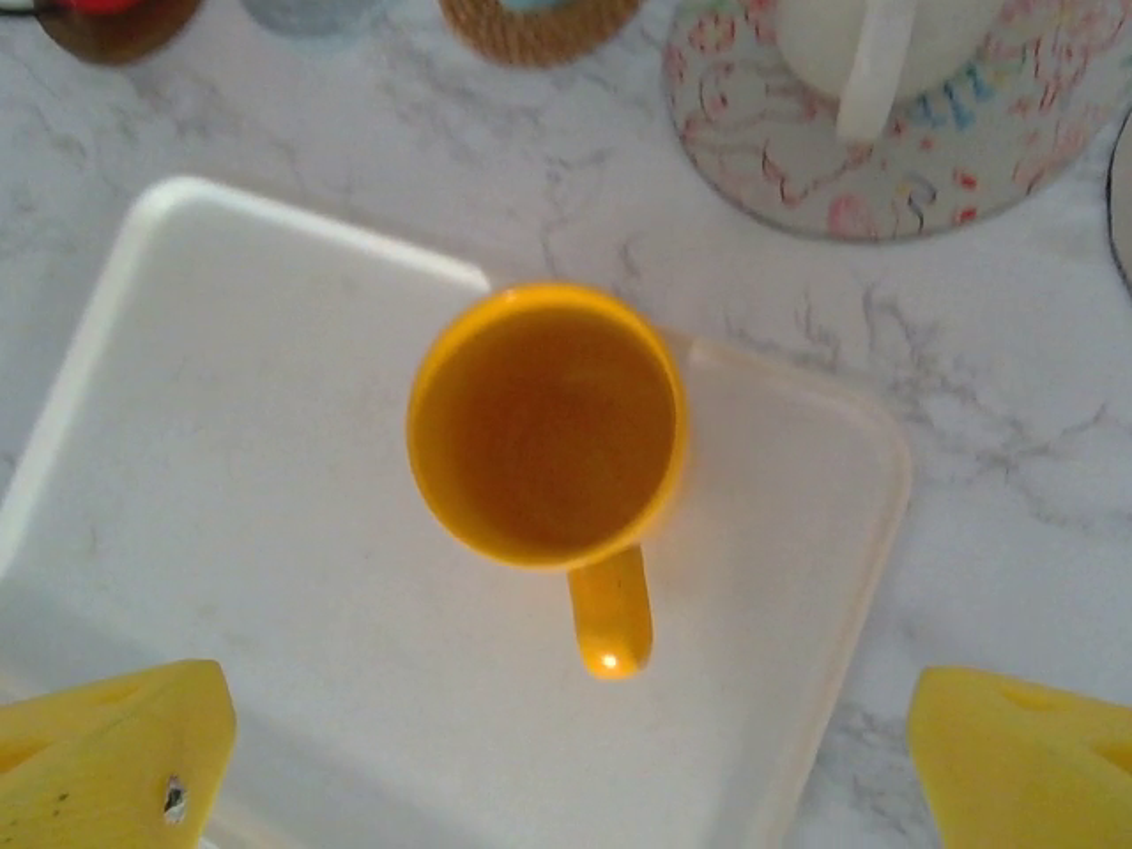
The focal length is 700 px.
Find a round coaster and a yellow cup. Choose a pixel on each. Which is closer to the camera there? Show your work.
Round coaster: pixel (533, 39), depth ≈ 32.0 cm
Yellow cup: pixel (549, 407), depth ≈ 28.6 cm
Comparison: 28.6 < 32.0
Closer: yellow cup
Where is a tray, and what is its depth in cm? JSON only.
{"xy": [214, 503], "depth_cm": 32.3}
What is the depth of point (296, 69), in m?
0.351
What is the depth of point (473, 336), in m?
0.208
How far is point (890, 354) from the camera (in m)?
0.272
